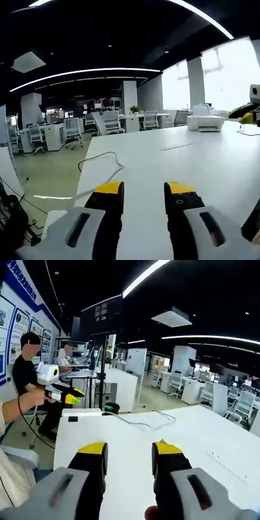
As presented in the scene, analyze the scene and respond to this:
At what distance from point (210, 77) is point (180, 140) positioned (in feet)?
9.061

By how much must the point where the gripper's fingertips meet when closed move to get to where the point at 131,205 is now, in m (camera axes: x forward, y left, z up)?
(0.137, 0.011, -0.156)

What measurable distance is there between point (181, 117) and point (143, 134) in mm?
2255

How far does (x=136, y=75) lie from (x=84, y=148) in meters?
4.296

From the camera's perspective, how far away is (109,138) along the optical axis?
1.064 meters

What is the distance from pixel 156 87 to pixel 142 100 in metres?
1.853

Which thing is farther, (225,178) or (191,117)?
(191,117)

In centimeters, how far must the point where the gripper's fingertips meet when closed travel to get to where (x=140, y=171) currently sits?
34.4

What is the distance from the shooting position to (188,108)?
11.162ft

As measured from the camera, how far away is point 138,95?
764.1cm

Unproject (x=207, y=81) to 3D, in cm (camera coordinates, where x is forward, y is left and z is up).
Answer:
(242.4, -213.5, 136.1)

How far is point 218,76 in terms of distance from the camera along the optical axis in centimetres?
201.7

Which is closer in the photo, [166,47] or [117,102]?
[166,47]

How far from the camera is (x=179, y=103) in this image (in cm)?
388.9

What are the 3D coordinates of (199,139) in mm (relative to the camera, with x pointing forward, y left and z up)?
(768, -547, -76)

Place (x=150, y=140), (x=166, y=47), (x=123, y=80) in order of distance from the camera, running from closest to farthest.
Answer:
(x=150, y=140), (x=166, y=47), (x=123, y=80)

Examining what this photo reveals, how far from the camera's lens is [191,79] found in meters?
2.977

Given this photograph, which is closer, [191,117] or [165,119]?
[191,117]

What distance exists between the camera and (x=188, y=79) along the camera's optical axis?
310.9 centimetres

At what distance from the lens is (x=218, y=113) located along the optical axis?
2188mm

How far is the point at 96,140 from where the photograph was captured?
1000 millimetres

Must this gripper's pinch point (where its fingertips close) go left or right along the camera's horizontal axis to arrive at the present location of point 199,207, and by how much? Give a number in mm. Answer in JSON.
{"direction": "right", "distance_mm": 37}

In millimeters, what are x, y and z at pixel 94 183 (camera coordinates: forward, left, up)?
(369, 136, -195)

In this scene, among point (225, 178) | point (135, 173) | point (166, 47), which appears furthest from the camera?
point (166, 47)

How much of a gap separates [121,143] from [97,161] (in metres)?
0.317

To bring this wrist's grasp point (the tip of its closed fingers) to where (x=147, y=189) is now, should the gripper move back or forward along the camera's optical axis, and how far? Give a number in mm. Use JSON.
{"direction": "forward", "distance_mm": 202}

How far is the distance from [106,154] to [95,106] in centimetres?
531.1
